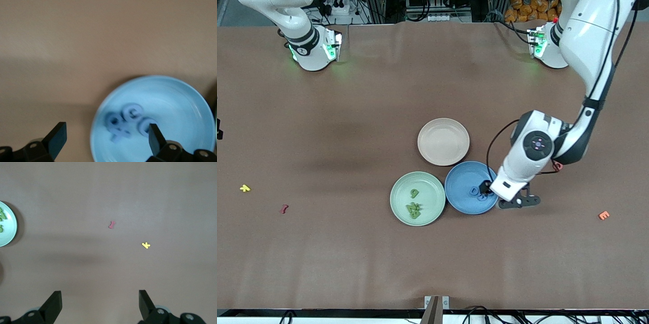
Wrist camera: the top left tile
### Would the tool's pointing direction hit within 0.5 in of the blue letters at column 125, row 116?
No.

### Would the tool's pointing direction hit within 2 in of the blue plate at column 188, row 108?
No.

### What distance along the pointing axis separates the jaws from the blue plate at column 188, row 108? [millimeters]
68 mm.

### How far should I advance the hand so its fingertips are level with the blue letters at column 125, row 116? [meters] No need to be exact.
0.06 m.

